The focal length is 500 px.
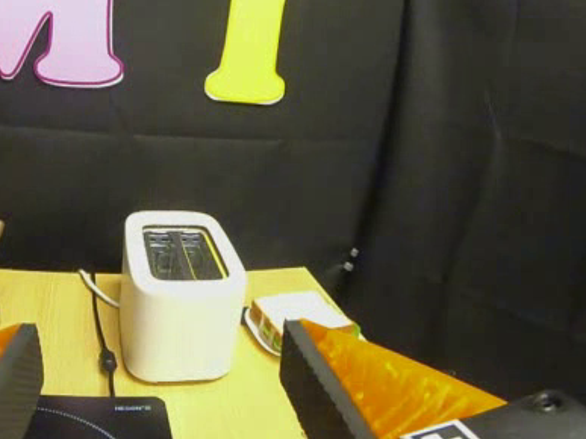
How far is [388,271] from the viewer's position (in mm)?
1133

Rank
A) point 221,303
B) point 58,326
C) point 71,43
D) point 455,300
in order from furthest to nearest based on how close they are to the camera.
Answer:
point 455,300, point 71,43, point 58,326, point 221,303

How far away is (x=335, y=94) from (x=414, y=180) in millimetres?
280

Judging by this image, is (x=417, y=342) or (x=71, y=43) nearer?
(x=71, y=43)

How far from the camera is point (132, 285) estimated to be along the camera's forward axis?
19.14 inches

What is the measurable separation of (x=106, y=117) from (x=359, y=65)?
541 millimetres

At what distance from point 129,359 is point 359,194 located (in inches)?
29.04

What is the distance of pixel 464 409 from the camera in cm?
10.4

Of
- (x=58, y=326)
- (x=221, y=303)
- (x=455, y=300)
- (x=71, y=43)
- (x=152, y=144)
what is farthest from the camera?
(x=455, y=300)

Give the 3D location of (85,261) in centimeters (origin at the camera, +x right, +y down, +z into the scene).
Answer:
(-39.9, 10.6, 89.4)

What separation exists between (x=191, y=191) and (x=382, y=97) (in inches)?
19.06

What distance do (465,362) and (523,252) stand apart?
29.5 centimetres

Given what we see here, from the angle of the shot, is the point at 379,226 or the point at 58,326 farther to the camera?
the point at 379,226

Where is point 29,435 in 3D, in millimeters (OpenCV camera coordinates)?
(-220, 248, 369)

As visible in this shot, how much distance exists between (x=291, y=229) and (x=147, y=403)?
66.9 centimetres

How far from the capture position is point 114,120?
0.80 m

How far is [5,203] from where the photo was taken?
77.5 cm

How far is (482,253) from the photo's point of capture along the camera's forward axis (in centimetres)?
95.4

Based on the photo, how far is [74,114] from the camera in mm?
761

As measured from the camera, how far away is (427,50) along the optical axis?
0.99 meters

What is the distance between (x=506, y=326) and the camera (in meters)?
0.92

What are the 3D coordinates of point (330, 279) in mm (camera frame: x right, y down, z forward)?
(99, 171, 1212)

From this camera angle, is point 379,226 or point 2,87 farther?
point 379,226
